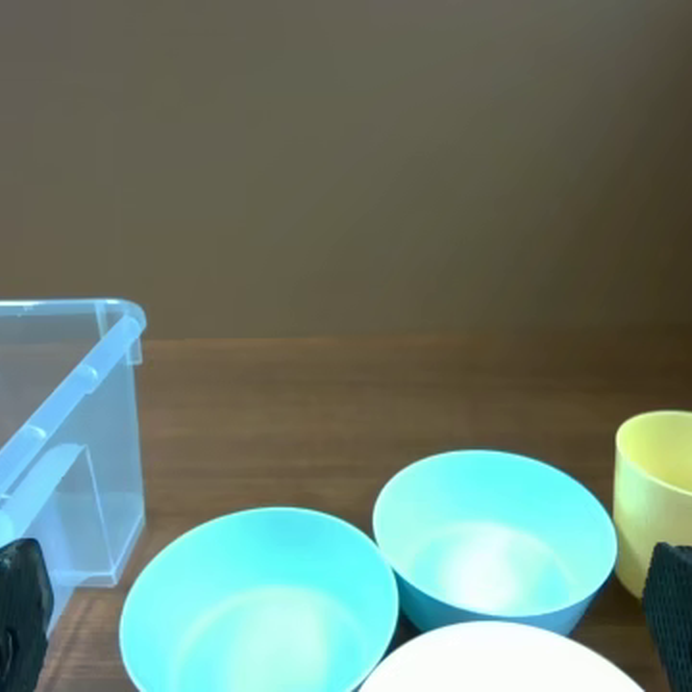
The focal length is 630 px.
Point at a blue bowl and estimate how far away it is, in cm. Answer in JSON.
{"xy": [260, 612], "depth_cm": 31.7}
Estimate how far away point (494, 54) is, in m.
0.537
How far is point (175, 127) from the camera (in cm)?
54.7
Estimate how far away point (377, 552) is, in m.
0.294
